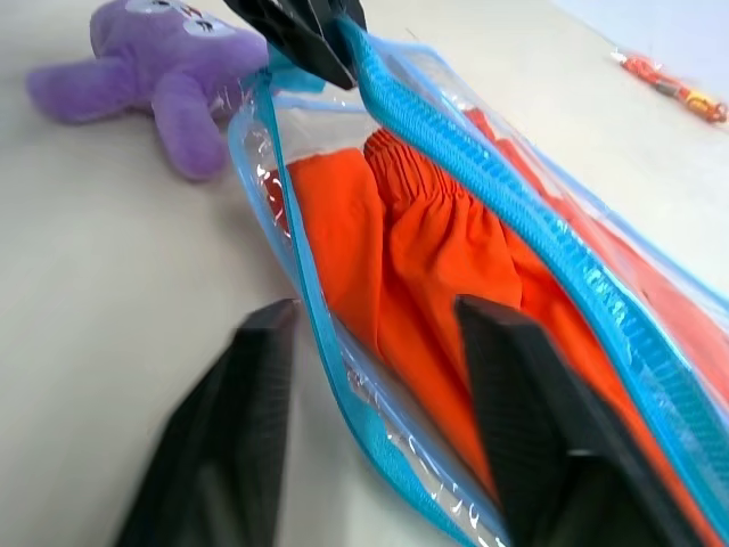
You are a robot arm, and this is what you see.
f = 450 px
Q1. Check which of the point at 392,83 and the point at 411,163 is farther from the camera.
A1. point at 411,163

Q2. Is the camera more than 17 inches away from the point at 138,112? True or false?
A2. False

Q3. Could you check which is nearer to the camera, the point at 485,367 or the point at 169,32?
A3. point at 485,367

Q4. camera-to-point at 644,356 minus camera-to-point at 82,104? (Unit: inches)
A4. -3.3

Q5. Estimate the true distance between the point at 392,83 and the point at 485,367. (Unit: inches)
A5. 2.7

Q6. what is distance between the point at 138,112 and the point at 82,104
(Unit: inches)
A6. 1.1

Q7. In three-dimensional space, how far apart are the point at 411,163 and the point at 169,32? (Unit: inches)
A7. 5.0

